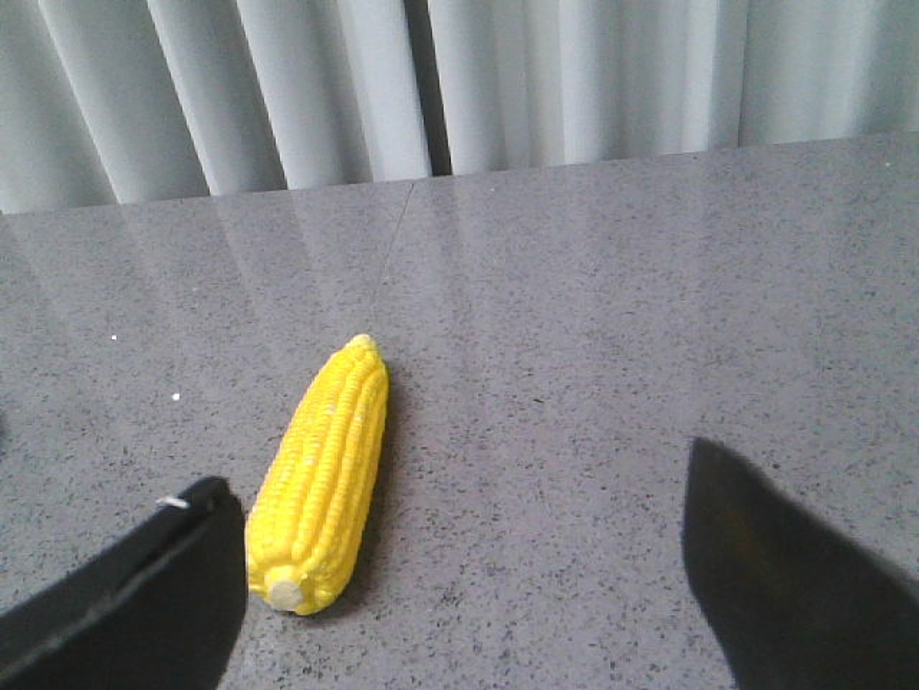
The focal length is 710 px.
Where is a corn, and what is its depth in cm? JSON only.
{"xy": [305, 528], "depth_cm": 28.6}
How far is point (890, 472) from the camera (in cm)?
33.1
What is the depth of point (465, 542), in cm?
32.8
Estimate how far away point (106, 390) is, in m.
0.47
